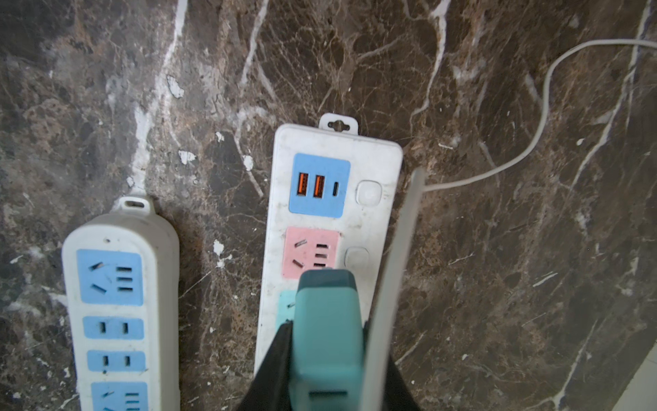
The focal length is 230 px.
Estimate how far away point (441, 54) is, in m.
0.158
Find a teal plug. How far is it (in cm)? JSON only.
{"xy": [325, 310], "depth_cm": 8.9}
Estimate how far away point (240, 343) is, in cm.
19.2
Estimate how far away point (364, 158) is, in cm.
13.7
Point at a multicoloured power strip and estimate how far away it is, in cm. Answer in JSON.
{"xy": [373, 160], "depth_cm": 13.8}
